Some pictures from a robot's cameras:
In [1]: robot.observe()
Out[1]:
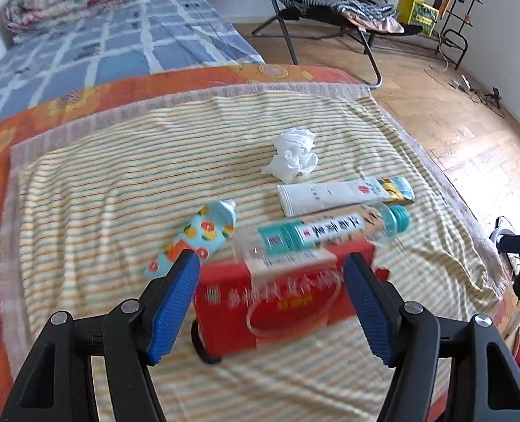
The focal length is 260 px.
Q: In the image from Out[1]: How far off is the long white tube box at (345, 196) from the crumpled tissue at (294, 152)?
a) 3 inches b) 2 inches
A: a)
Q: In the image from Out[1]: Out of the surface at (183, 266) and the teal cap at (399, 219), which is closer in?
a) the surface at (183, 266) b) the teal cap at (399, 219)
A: a)
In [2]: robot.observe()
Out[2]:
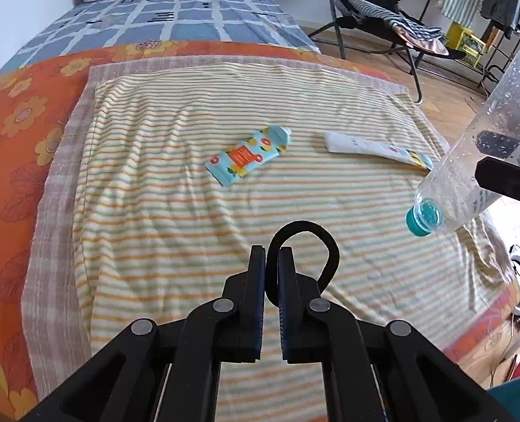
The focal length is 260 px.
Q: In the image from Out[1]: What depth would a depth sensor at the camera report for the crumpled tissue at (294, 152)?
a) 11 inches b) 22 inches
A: a)
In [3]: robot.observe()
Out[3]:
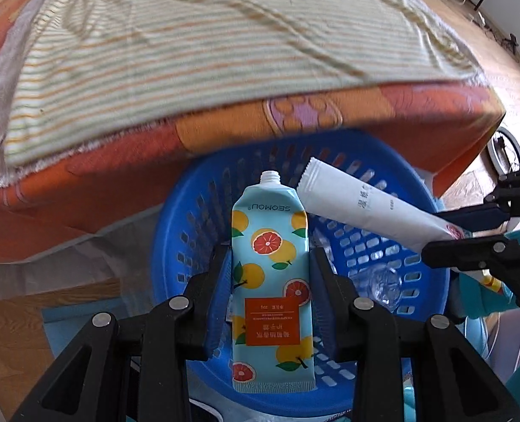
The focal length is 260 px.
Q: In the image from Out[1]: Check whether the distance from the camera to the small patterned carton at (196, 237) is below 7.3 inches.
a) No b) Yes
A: a)
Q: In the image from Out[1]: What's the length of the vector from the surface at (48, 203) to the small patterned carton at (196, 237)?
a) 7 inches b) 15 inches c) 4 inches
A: a)
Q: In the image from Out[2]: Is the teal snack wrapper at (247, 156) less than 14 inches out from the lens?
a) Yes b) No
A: a)
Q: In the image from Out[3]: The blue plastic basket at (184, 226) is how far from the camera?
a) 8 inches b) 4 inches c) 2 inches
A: a)
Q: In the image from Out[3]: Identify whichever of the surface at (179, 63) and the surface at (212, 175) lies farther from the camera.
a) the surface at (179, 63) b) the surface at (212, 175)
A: b)
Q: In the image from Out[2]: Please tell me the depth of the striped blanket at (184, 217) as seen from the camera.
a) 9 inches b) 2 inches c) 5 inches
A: a)
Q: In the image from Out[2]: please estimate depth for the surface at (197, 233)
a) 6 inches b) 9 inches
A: b)
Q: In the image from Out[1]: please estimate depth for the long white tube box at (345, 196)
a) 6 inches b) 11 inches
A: b)
